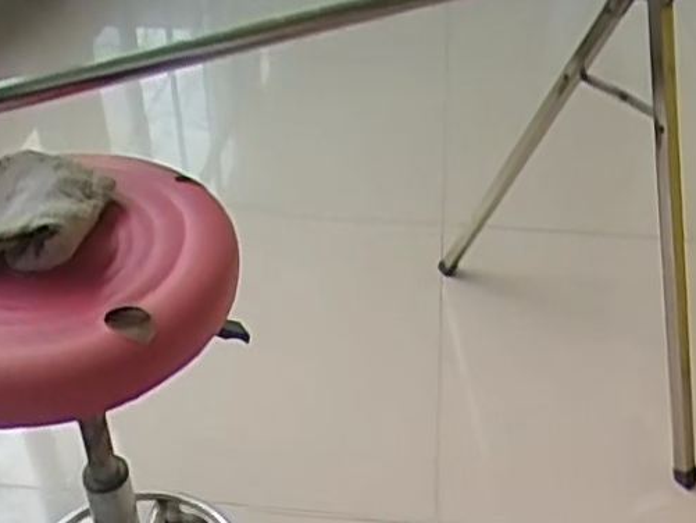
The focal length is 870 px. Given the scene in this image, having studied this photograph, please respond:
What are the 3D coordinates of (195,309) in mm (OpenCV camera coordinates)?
(-141, 44, 814)

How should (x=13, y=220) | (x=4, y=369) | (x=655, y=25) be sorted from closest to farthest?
(x=4, y=369) → (x=13, y=220) → (x=655, y=25)

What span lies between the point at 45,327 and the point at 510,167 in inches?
46.73

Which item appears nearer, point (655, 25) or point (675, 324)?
point (655, 25)

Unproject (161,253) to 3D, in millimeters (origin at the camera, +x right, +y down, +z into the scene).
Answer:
(-166, -7, 782)

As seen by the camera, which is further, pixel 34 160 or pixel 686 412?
pixel 686 412

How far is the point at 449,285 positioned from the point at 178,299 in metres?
1.194

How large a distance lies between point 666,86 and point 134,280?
97.5 cm

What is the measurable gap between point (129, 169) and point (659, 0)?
86.8 centimetres

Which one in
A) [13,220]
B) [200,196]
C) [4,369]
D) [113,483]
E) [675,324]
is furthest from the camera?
[675,324]

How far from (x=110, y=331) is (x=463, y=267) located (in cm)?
136.9

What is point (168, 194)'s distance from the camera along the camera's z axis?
2.684 ft

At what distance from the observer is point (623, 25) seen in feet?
4.565

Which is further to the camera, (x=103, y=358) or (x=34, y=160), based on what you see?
(x=34, y=160)

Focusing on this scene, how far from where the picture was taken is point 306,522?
1467 mm

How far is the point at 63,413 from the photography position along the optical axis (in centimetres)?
67.7

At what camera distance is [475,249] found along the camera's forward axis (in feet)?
6.432

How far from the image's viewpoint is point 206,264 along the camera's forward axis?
0.798 meters

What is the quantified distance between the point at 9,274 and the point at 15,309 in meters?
0.038

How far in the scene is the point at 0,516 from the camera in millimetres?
1558

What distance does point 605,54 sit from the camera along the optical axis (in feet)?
4.697

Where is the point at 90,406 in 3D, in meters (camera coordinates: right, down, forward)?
(-0.198, 0.112, 0.678)

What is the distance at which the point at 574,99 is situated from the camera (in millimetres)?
1605
